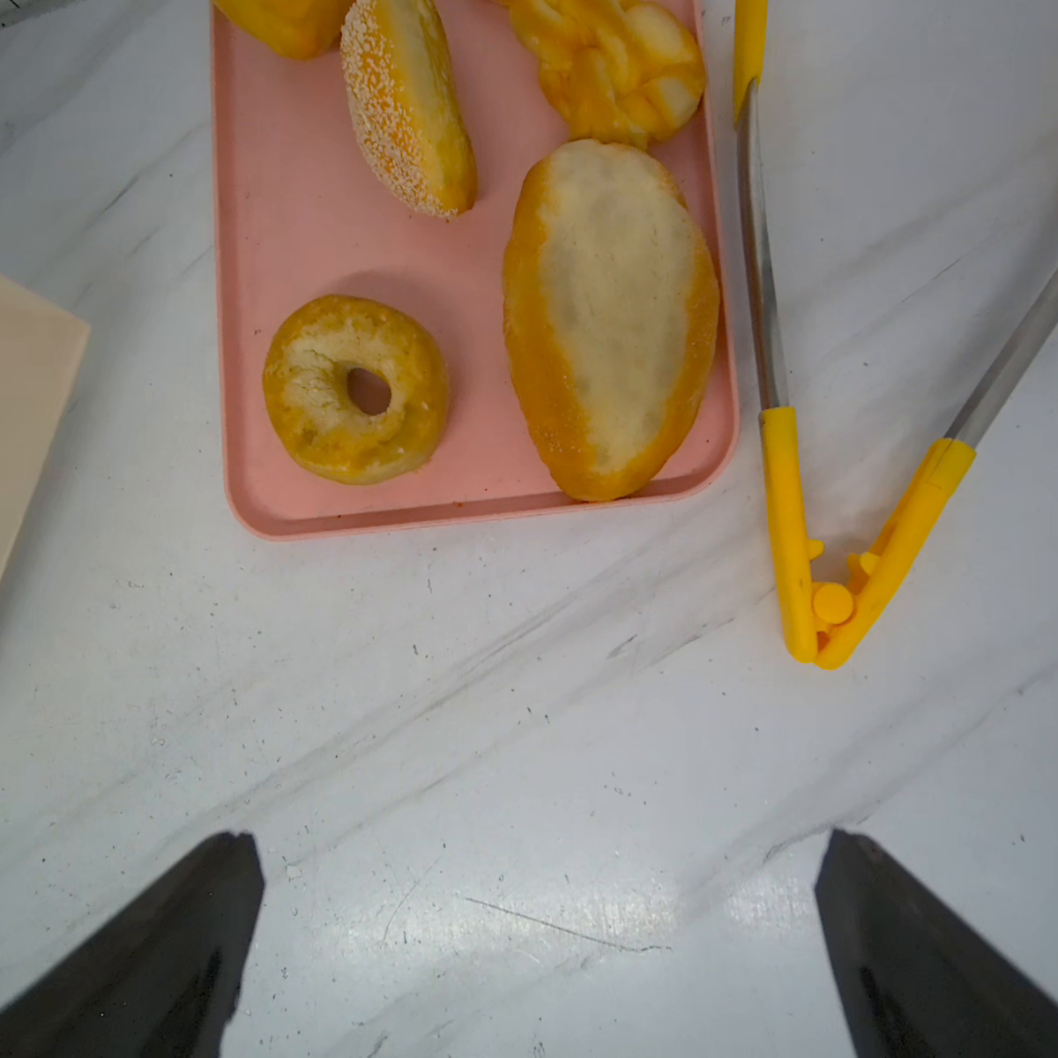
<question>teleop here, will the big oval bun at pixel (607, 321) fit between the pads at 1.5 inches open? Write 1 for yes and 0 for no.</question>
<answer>0</answer>
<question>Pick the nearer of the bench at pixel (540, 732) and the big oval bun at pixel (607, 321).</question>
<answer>The big oval bun.</answer>
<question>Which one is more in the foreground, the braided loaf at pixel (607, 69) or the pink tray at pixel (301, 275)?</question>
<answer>The braided loaf.</answer>
